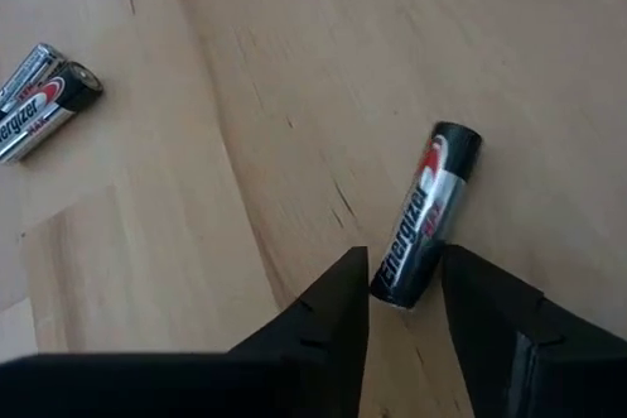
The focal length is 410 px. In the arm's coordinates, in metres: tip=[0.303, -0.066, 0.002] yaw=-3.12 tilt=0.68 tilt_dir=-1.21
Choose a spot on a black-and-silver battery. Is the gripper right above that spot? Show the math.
Black-and-silver battery: at (401, 279)
Going straight down, the gripper lands at: (401, 265)
Error right in the image ≈ 0.001 m
Error up in the image ≈ -0.004 m
Image right, in the arm's axes = (cos(yaw), sin(yaw)) = (cos(-3.12), sin(-3.12)) = (-1.000, -0.022)
Image up, in the arm's axes = (-sin(yaw), cos(yaw)) = (0.022, -1.000)
Move = error right × image right + error up × image up = 0.001 × (-1.000, -0.022) + (-0.004) × (0.022, -1.000) = (-0.001, 0.004) m
New position = tip + move = (0.303, -0.066) + (-0.001, 0.004) = (0.302, -0.062) m
Distance to move = √((-0.001)² + 0.004²) = 0.004 m
Lined up (within 0.02 m)? 0.004 < 0.02, so yes
